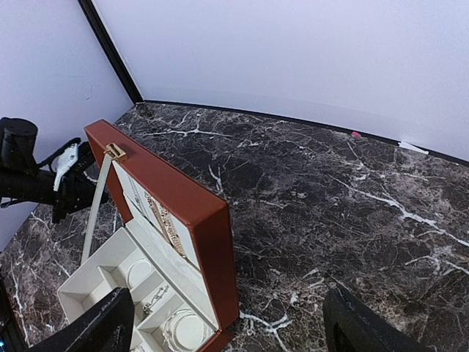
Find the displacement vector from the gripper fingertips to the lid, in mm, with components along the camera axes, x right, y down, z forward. (-43, -36, 63)
